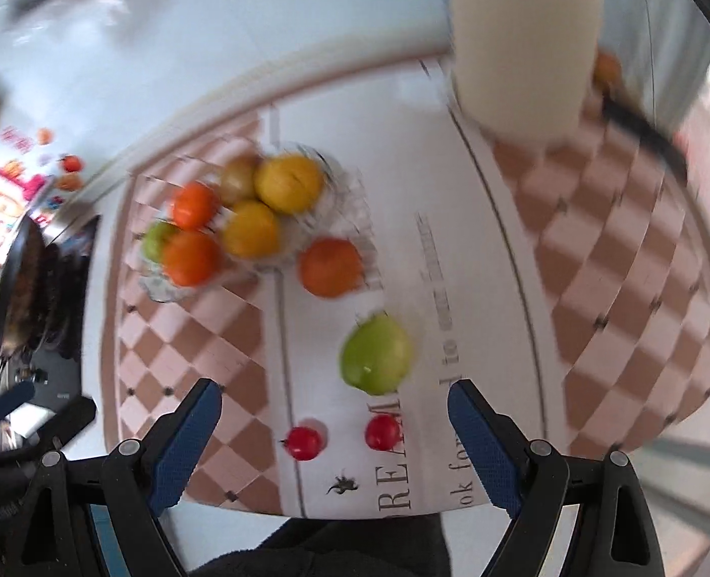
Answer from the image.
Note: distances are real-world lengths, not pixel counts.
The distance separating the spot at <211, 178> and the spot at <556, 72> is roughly 409 mm.
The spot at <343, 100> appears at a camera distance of 365 mm.
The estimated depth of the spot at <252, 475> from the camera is 261 mm.
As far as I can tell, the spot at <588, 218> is 246 mm from the camera.
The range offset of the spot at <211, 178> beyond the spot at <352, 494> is 122 mm.
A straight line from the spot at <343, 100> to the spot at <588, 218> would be 330 mm long.
